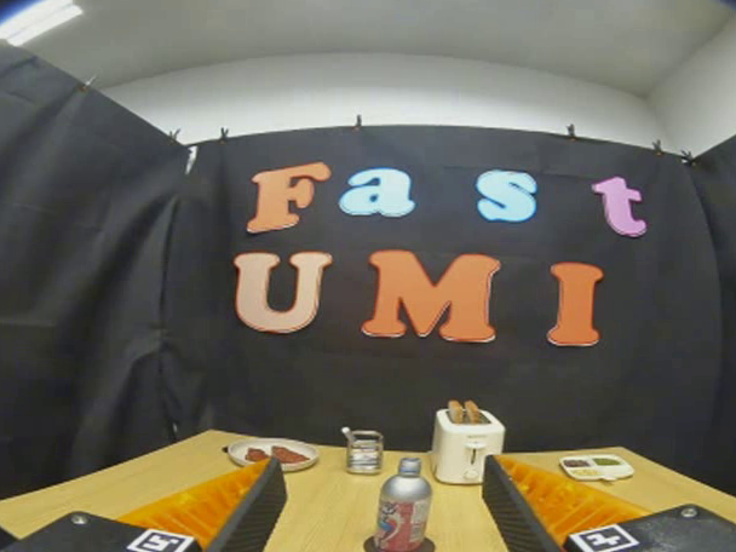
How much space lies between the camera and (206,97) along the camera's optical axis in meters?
1.697

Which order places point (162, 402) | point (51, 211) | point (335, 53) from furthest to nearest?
point (335, 53) > point (162, 402) > point (51, 211)

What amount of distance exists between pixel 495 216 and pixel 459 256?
0.609 feet

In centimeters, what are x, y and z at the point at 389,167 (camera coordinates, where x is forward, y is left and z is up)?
(124.6, -6.7, 40.6)

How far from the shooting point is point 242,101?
1.640m

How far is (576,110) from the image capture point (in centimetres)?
139.4

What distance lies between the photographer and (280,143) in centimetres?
135.4

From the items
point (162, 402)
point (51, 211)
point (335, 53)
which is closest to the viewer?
point (51, 211)

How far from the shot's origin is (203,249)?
1290mm

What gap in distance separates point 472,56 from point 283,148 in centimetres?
106.0

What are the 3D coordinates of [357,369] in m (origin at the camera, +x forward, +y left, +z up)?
(1.105, 0.030, -0.307)

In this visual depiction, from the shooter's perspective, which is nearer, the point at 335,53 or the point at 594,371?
the point at 594,371

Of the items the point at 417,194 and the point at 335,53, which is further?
the point at 335,53

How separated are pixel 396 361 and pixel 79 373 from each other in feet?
3.092

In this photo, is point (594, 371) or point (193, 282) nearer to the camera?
point (594, 371)

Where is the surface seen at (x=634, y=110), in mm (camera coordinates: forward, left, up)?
(1357, -1193, 922)

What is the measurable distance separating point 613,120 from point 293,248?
4.821 ft

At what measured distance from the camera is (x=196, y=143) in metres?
1.447

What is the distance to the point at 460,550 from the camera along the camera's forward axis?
434 mm

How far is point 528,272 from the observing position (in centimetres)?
108.0

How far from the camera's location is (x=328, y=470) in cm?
80.6

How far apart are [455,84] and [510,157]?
60.3 cm

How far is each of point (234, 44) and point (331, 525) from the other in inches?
90.66
